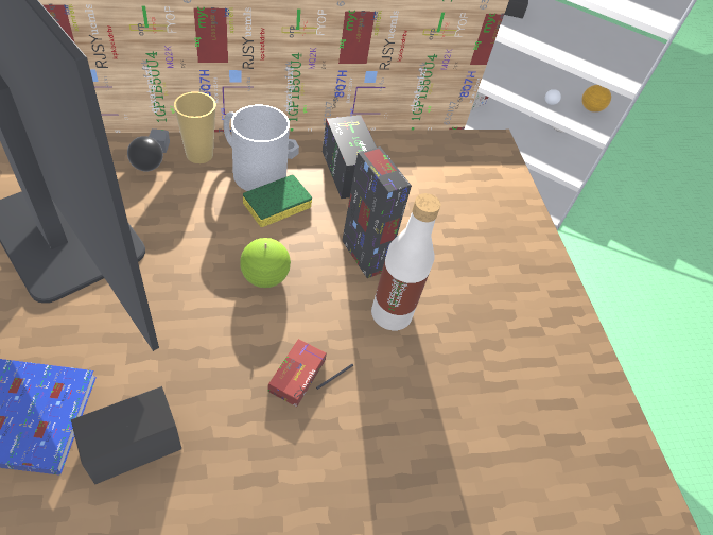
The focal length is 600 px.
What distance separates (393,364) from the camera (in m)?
0.824

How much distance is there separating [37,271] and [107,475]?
0.326 meters

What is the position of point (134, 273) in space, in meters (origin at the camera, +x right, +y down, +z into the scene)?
(-0.214, 0.006, 0.567)

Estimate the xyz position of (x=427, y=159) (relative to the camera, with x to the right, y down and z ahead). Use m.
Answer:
(0.127, -0.195, 1.094)

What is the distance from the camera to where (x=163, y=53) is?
1.145 metres

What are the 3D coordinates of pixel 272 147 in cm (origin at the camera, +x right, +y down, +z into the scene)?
(-13.0, -18.6, 91.7)

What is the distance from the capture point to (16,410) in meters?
0.695

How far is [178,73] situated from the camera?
118.5 cm

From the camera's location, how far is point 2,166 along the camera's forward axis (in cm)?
95.0

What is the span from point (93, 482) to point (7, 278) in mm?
339

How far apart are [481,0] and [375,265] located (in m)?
0.623

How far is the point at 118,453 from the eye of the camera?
641mm

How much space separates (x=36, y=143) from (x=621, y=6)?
135.8 cm

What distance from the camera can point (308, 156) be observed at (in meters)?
1.059

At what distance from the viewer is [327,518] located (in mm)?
689

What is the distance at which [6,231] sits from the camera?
860mm

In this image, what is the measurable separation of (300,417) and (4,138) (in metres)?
0.492

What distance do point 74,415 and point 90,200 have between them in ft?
0.946
